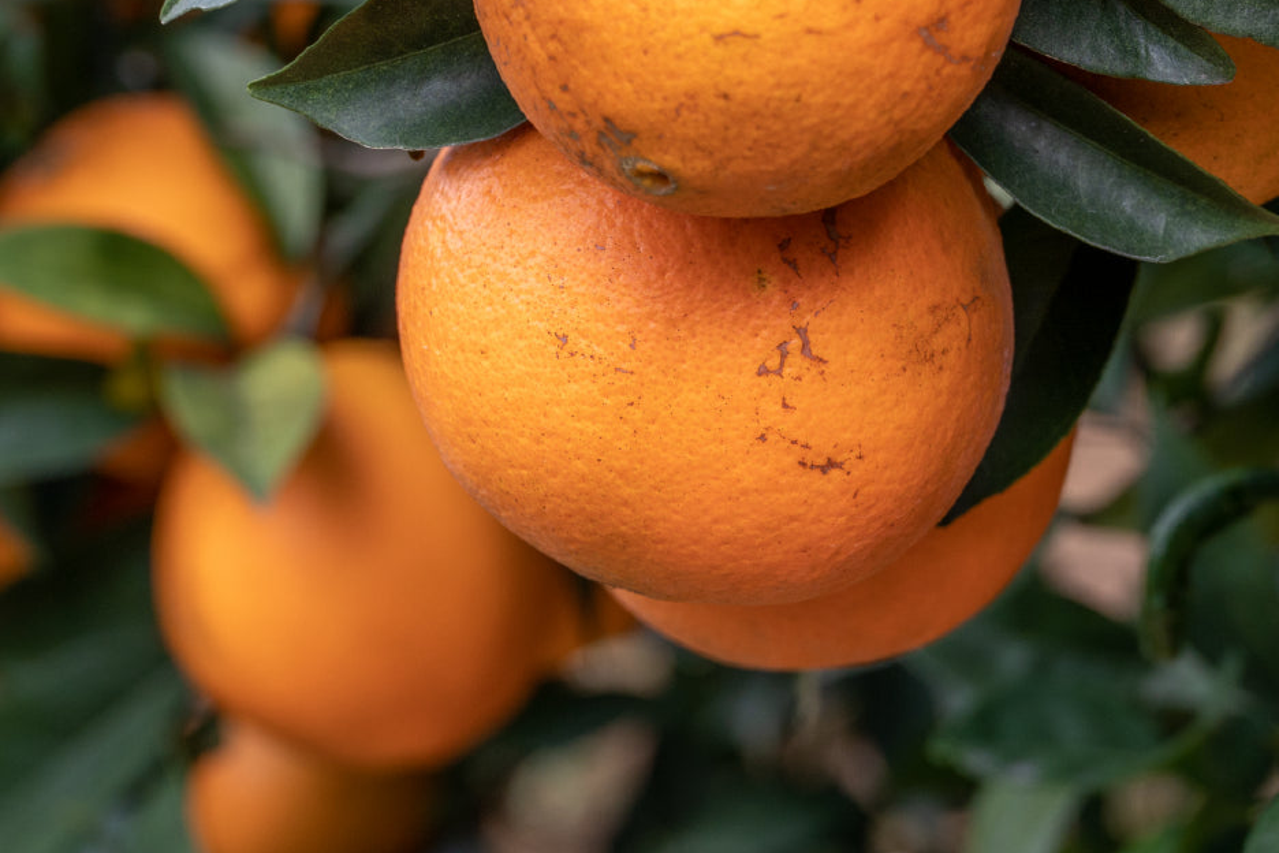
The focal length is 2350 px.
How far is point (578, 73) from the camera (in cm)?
29.5
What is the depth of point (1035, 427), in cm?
36.5
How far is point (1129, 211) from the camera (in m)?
0.324
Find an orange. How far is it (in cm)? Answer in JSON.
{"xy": [704, 371], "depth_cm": 32.1}
